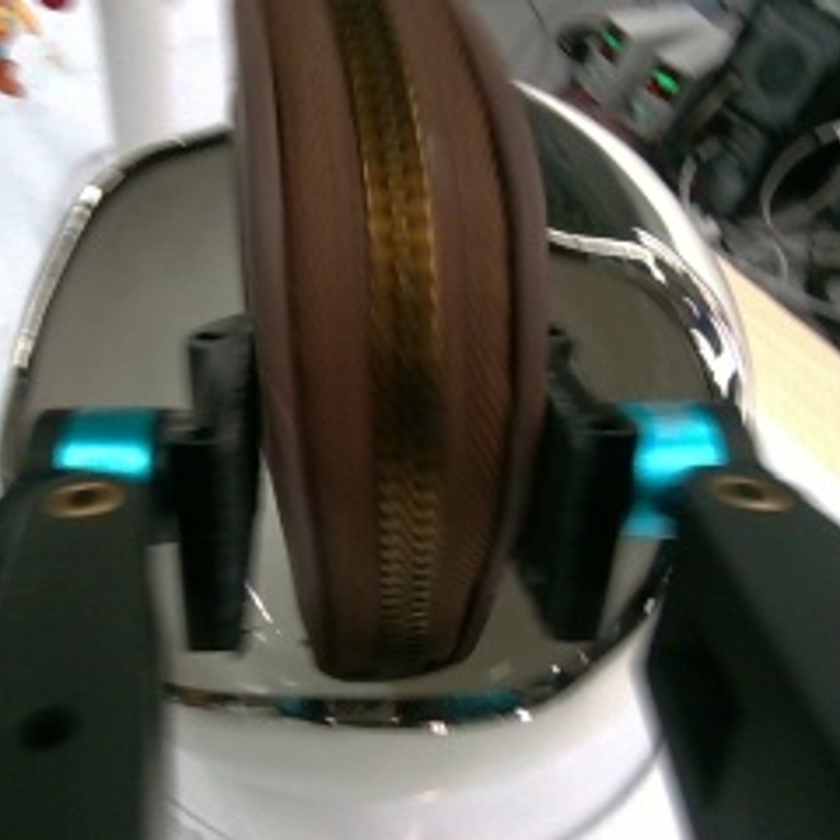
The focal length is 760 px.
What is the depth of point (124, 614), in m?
0.061
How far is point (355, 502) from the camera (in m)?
0.093
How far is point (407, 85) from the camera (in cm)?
8.6
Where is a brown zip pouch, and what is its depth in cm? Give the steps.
Position in the image: (383, 330)
Edge pixels: (257, 344), (546, 326)
Apparent size = √((546 - 257)² + (344 - 326)²) = 290 px
True size ≈ 3.4 cm
Depth = focal length × true size / apparent size = 760 × 3.4 / 290 = 8.9 cm
